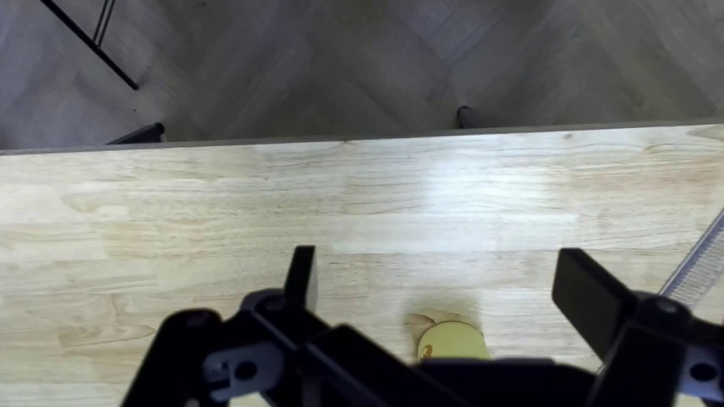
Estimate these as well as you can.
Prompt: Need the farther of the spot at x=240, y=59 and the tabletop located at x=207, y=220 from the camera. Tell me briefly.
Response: The spot at x=240, y=59 is further.

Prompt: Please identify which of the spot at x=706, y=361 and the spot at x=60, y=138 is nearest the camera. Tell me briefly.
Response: The spot at x=706, y=361 is closer.

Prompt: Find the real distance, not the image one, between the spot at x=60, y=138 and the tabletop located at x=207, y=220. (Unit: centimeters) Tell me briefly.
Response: Looks like 97 cm.

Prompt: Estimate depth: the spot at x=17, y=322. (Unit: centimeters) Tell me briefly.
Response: Its depth is about 60 cm.

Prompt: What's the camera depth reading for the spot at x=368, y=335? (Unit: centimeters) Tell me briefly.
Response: The spot at x=368, y=335 sits about 57 cm away.

